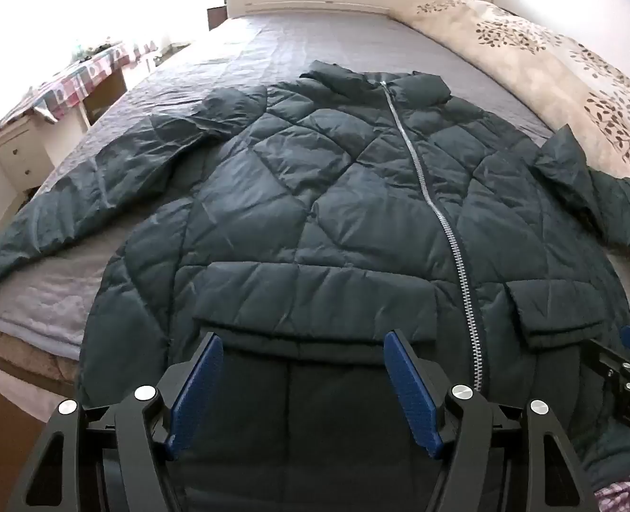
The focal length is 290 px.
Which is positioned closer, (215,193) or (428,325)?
(428,325)

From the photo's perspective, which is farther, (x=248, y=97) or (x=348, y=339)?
(x=248, y=97)

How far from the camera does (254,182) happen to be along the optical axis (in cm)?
23.8

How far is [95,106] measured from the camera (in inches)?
54.28

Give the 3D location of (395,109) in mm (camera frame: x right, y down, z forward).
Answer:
(118, -212, 370)

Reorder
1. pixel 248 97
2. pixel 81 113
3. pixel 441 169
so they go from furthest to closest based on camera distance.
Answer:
pixel 81 113 → pixel 248 97 → pixel 441 169

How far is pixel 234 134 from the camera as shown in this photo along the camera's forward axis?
0.296 metres

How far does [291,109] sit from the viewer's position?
33.8cm

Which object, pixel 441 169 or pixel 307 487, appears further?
pixel 441 169

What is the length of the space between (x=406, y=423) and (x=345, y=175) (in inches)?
8.42

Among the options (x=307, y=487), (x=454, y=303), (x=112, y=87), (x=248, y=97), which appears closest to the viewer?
(x=307, y=487)

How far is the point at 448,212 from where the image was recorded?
0.796 ft

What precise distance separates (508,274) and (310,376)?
17.5cm

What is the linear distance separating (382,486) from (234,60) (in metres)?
0.829

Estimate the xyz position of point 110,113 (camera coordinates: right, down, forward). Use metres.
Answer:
(-0.449, -0.323, 0.465)

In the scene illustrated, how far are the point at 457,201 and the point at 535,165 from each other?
184 millimetres

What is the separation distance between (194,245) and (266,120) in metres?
0.198

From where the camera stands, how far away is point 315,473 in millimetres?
133

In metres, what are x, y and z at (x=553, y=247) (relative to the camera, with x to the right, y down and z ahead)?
(0.250, -0.011, 0.226)

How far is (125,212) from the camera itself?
24.9cm

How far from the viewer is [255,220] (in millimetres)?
206

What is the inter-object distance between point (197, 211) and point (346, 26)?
119.2cm

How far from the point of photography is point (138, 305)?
169mm
